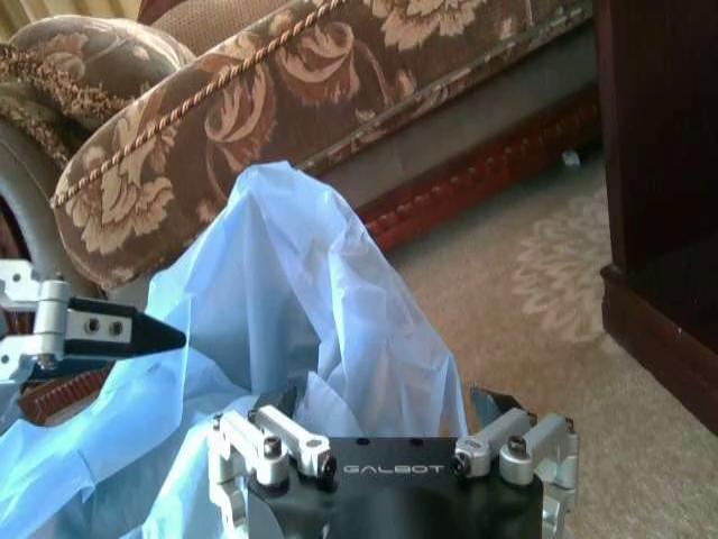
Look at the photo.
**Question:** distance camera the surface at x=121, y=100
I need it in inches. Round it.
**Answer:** 29

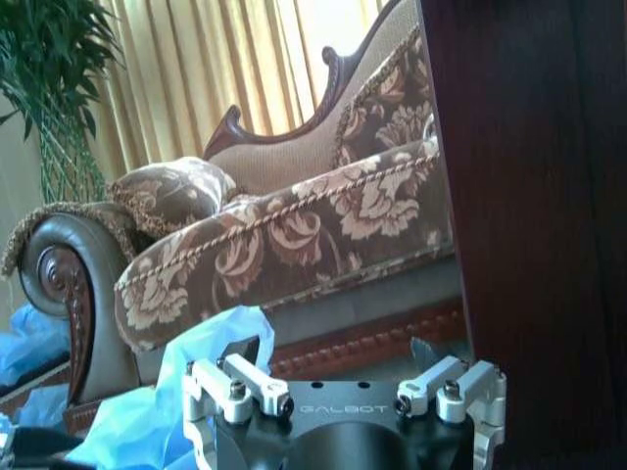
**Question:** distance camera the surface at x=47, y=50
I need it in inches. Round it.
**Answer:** 69

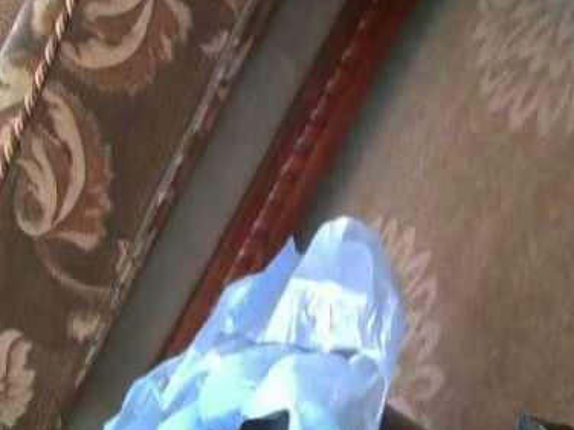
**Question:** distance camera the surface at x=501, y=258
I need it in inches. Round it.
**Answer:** 20

